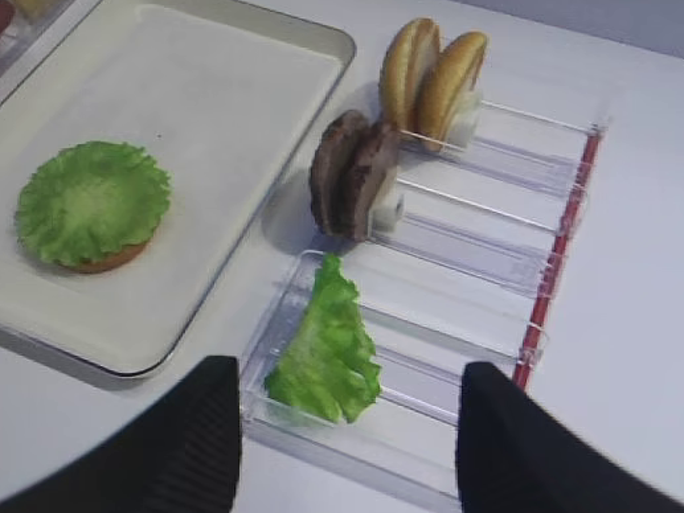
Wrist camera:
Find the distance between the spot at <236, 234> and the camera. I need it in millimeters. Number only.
502

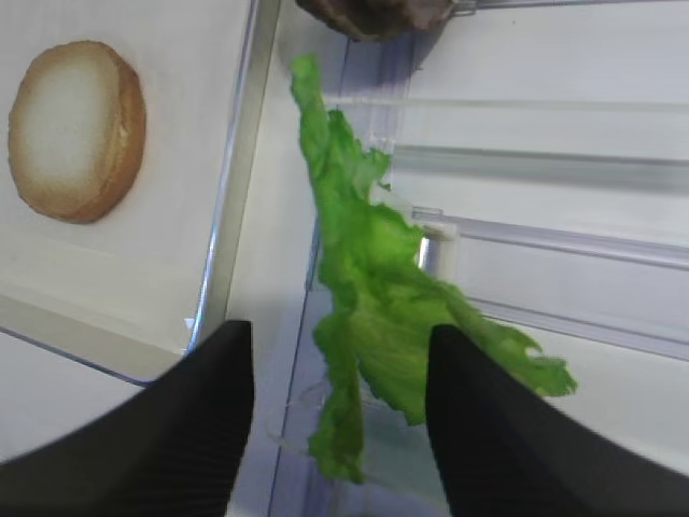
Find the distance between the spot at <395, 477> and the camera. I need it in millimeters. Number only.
200

